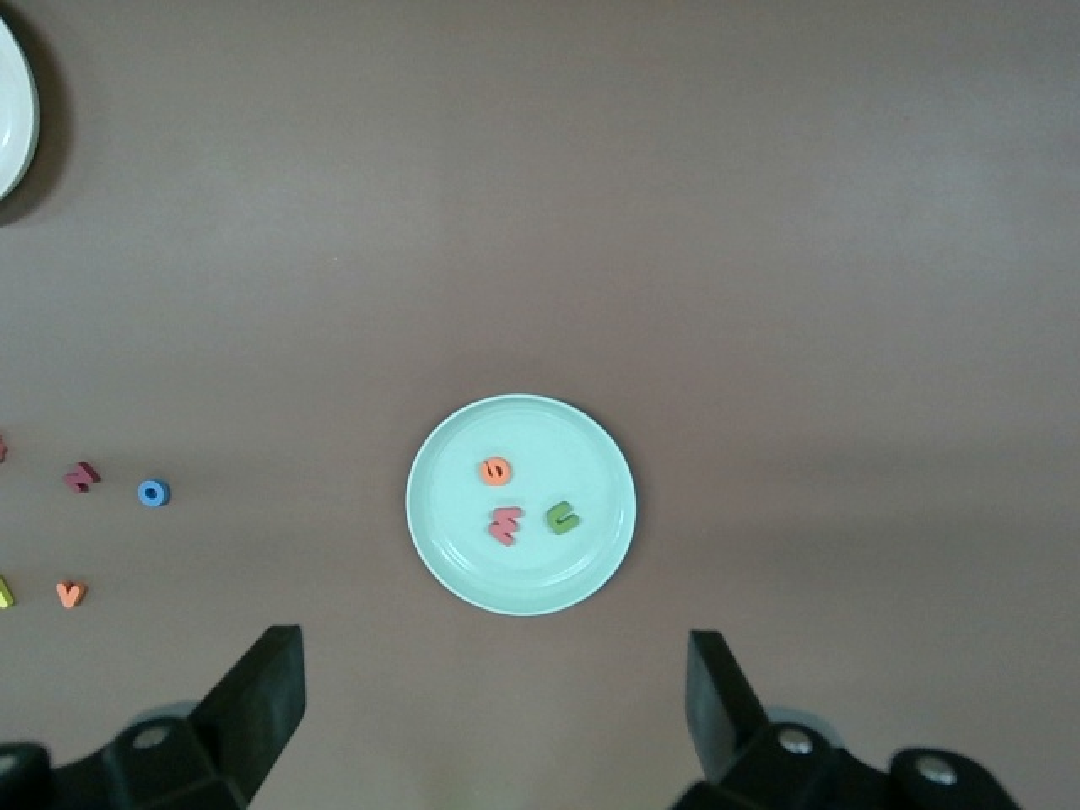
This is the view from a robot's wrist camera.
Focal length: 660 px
From this photo, how wide is the blue plate at pixel (549, 564)? Tell me briefly. roughly 19.7 centimeters
How far from the camera would you say the blue plate at pixel (549, 564) is? Tell me briefly. Roughly 58.9 centimeters from the viewpoint.
